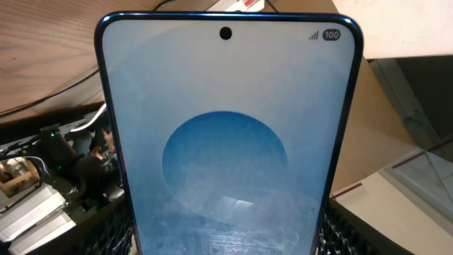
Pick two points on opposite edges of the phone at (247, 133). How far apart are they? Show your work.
Actual size ~ 8.0 cm
Endpoints: (113, 133), (342, 134)
Size in the image = sqrt((342 - 113)**2 + (134 - 133)**2) = 229 px
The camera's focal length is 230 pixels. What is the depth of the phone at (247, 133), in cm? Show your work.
Distance from the camera = focal length * actual size / size in the image = 230 * 8.0 / 229 = 8.0 cm
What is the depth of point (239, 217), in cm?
9.3
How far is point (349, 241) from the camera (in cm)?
6.9
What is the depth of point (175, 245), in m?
0.099
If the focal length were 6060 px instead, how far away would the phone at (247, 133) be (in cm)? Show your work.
Distance from the camera = focal length * actual size / size in the image = 6060 * 8.0 / 229 = 211.7 cm
